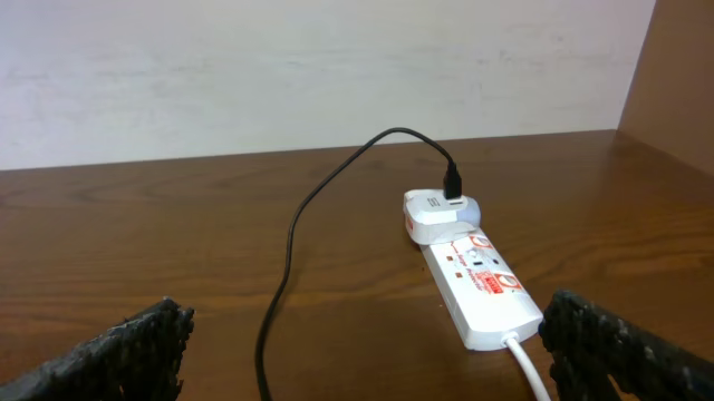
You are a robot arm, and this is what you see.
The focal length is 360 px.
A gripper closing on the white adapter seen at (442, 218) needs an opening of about 0.07 m.
